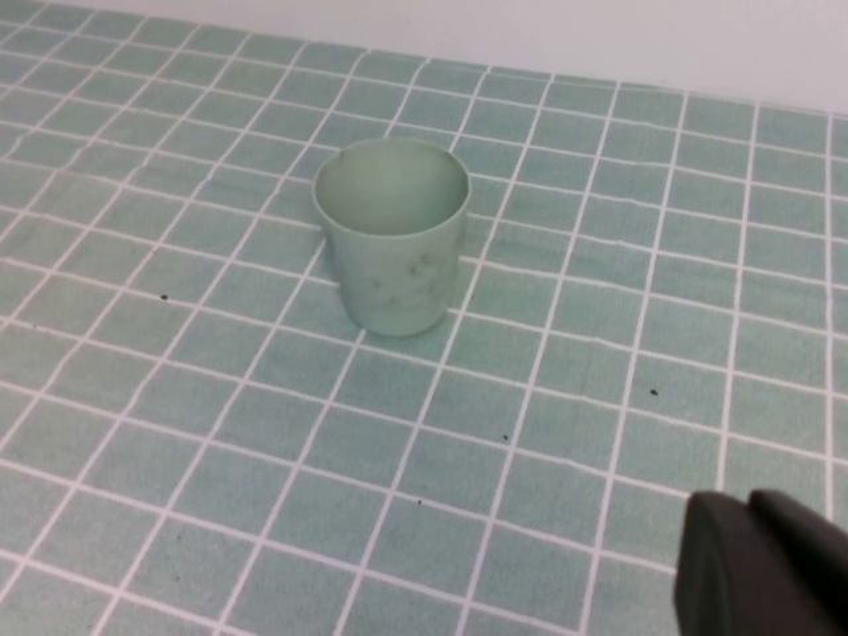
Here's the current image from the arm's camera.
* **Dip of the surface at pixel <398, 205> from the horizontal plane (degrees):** 81
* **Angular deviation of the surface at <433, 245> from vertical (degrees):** 7
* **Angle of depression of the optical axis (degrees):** 48
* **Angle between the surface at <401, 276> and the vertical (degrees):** 10
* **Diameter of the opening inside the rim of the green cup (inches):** 3
